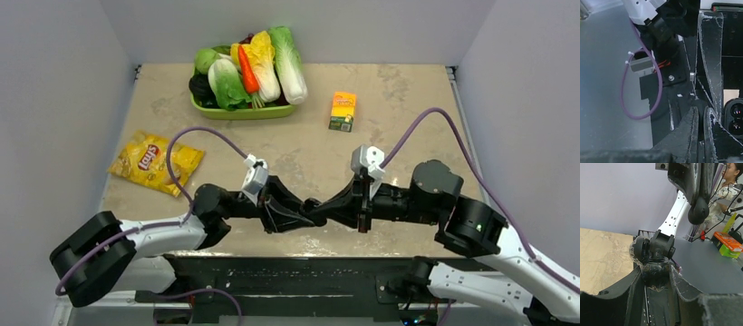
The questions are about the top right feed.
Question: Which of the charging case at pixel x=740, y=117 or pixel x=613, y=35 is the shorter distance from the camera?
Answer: charging case at pixel x=740, y=117

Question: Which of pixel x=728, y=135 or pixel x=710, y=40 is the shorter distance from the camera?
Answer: pixel x=728, y=135

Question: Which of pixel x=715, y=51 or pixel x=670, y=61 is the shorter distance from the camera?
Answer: pixel x=715, y=51

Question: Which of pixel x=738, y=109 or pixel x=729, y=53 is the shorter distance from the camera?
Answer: pixel x=738, y=109

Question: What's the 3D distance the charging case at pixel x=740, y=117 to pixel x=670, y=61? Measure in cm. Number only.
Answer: 40.1

